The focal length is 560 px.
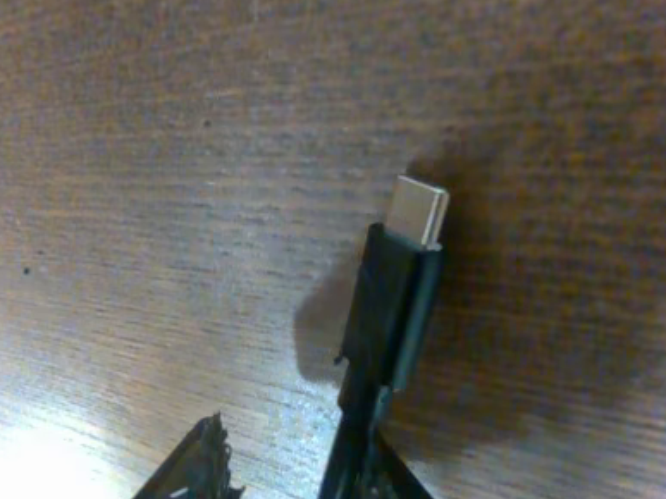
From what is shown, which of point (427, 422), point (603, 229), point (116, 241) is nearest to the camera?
point (603, 229)

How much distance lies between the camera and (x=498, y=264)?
0.071m

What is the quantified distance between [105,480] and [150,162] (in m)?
0.123

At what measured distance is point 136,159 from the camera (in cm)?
9.8

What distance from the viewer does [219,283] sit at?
10.1 centimetres

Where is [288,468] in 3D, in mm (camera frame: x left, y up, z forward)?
(9, -45, 115)

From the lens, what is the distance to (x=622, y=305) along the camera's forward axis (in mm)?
66

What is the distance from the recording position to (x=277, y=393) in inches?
4.17

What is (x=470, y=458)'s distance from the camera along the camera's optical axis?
0.088 metres

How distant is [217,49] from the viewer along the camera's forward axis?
79 millimetres

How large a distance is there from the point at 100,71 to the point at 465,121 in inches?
2.52

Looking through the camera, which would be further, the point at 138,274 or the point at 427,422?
the point at 138,274

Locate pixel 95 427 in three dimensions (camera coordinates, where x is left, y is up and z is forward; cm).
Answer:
(7.0, -5.2, 15.9)

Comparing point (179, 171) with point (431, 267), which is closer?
point (431, 267)

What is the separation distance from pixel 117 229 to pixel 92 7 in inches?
1.67

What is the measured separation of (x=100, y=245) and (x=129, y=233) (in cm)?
1.2

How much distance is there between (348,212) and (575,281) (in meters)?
0.030

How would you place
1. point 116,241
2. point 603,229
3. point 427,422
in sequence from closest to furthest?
point 603,229 < point 427,422 < point 116,241

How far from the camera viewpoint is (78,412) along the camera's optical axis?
0.525 ft

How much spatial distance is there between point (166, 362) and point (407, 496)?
72 millimetres

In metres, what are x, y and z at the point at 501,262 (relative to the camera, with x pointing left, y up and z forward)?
(-0.021, -0.002, 0.071)

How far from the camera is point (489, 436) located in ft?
0.276
